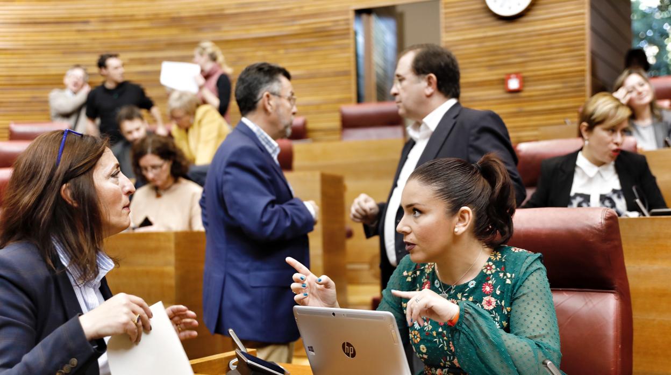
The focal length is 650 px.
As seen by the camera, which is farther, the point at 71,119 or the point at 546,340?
the point at 71,119

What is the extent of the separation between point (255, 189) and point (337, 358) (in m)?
0.86

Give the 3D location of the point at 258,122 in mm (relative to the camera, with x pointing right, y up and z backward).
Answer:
(-253, 214, -2158)

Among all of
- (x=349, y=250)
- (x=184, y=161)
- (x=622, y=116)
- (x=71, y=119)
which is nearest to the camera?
(x=622, y=116)

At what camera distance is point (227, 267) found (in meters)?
2.03

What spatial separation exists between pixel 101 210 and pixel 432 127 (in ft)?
3.73

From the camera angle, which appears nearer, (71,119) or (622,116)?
(622,116)

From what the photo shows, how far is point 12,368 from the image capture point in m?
1.03

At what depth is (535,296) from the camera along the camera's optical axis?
4.17 ft

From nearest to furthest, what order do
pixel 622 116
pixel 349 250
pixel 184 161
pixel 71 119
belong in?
pixel 622 116 → pixel 184 161 → pixel 349 250 → pixel 71 119

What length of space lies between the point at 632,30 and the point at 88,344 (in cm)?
650

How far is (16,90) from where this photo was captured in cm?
652

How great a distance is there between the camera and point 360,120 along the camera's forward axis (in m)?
5.24

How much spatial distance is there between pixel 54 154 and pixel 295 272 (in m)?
0.98

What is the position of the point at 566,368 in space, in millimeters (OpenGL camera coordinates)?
(515, -404, -1457)

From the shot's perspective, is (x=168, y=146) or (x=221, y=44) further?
(x=221, y=44)

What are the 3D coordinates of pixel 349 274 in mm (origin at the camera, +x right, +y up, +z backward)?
(90, -571, -4281)

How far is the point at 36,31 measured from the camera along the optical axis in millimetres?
6473

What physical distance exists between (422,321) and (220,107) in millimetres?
3419

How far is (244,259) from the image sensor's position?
2014 mm

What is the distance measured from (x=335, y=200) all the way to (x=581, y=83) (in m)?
2.83

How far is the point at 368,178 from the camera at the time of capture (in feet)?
14.0

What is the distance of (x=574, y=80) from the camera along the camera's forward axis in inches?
203
